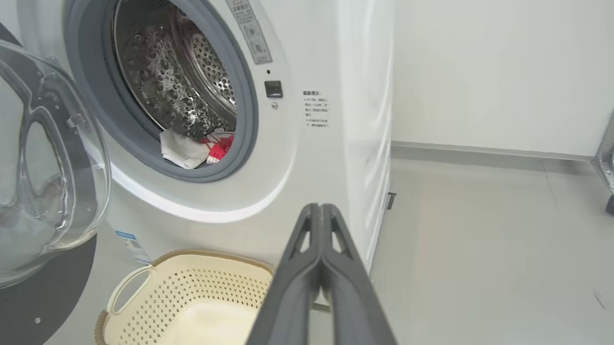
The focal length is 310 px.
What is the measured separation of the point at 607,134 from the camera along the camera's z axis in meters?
0.701

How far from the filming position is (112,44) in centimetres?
44.5

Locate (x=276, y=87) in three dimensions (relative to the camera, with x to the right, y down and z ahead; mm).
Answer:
(-34, -92, 341)

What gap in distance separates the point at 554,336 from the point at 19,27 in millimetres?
887

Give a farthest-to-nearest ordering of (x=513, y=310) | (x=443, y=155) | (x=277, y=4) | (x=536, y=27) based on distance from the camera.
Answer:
(x=443, y=155) → (x=536, y=27) → (x=513, y=310) → (x=277, y=4)

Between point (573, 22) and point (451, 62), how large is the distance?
239 mm

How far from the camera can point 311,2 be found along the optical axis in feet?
0.898

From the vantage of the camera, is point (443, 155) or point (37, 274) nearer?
point (37, 274)

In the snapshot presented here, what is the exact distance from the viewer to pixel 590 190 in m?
0.713

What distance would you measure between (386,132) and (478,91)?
355mm

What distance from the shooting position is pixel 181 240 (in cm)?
56.5

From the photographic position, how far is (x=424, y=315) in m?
0.516

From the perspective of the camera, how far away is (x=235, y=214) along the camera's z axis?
48.1 centimetres

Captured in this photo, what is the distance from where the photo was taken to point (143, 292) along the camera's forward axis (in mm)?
516

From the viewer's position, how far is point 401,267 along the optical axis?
1.985 feet

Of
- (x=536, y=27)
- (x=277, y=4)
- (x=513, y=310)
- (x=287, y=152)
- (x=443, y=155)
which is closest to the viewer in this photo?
(x=277, y=4)

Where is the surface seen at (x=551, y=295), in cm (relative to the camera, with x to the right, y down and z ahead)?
(42.2, 21.3, 51.1)

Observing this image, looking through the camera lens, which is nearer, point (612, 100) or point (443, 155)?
point (612, 100)

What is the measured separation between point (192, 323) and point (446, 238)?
53.6 cm

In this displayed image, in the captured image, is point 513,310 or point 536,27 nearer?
point 513,310

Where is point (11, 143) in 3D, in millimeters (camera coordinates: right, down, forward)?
(-296, -29, 300)

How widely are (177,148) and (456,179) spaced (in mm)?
686

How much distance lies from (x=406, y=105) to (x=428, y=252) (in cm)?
40.4
